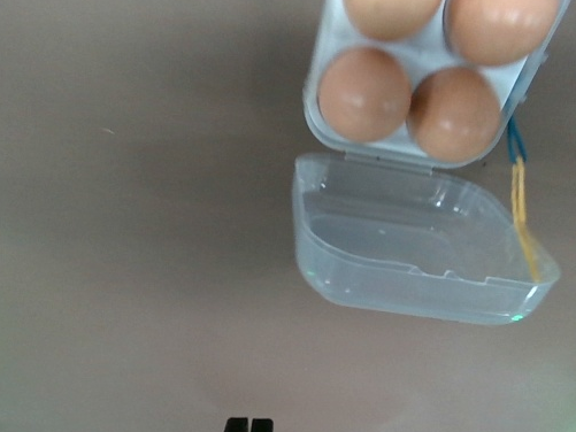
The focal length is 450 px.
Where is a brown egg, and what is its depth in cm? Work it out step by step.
Position in the image: (493, 30)
Edges: (447, 31), (548, 31)
Apparent span = 548 - 447 = 101 px
Actual span ~ 3.9 cm
Depth = focal length * actual span / apparent span = 450 * 3.9 / 101 = 17.4 cm
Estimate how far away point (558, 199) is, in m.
0.293
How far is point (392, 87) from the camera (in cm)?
19.6
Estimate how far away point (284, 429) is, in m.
0.457
